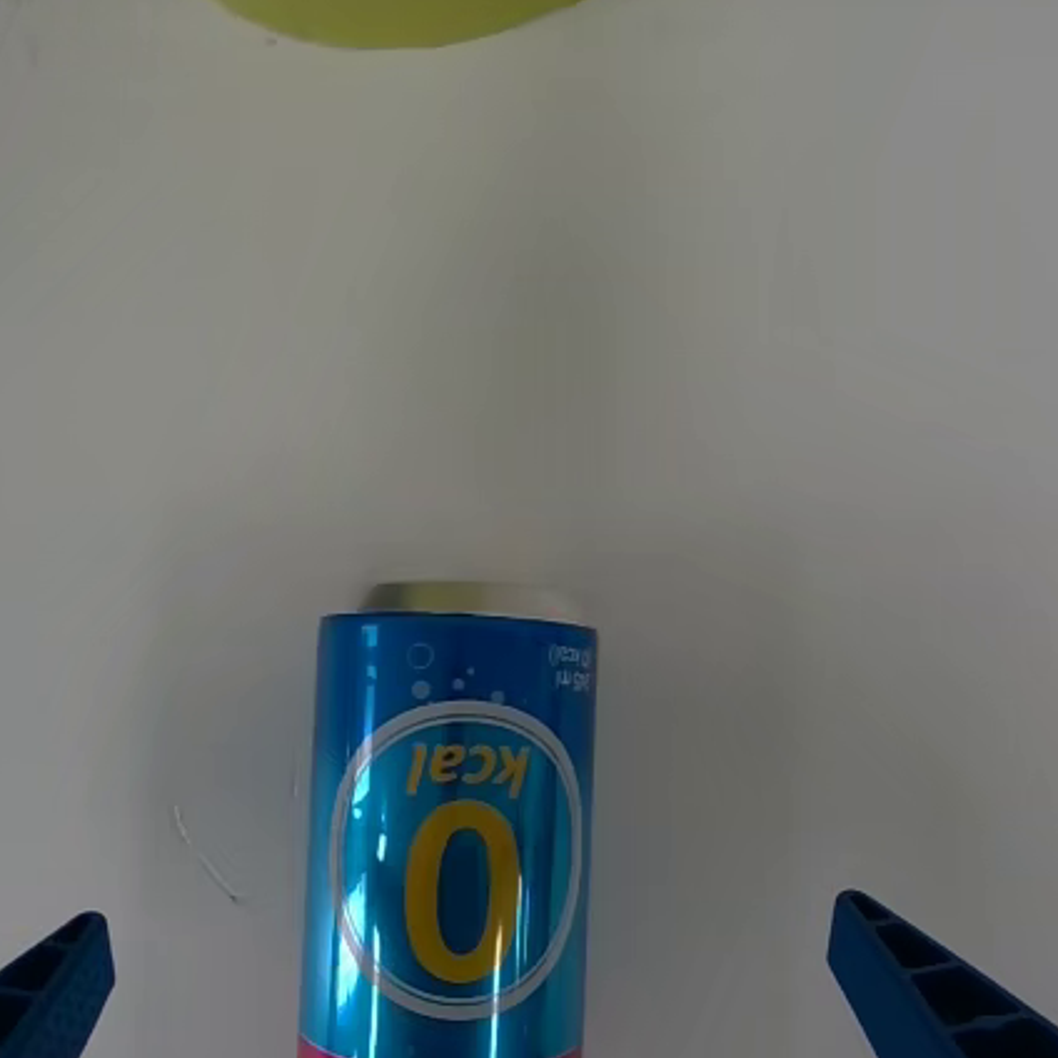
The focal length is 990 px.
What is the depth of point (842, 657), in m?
0.209
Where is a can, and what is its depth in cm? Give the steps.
Position in the image: (447, 996)
Edge pixels: (300, 991), (582, 1002)
Span in pixels = sqrt((582 - 300)^2 + (1002 - 991)^2) = 282 px
Actual span: about 5.0 cm
Distance from the camera = focal length * actual span / span in pixels = 990 * 5.0 / 282 = 17.6 cm
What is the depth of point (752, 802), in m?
0.208
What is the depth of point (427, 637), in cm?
16.3
